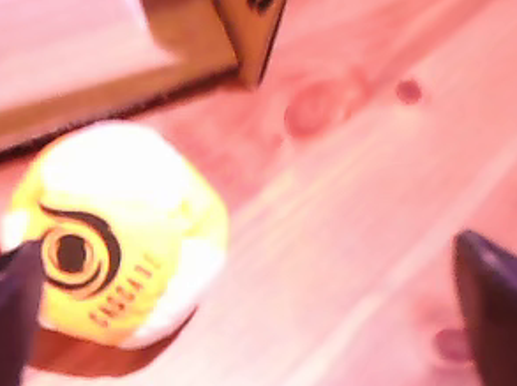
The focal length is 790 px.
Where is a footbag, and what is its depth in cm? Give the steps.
Location: (115, 233)
Edge pixels: (33, 162), (189, 318)
Apparent size = √((189 − 33)² + (318 − 162)²) = 221 px
Real size ≈ 5.5 cm
Depth = focal length × real size ÷ apparent size = 790 × 5.5 ÷ 221 = 19.7 cm
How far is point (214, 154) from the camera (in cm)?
27.0
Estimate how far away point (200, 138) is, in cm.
27.4
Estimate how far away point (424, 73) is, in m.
0.316
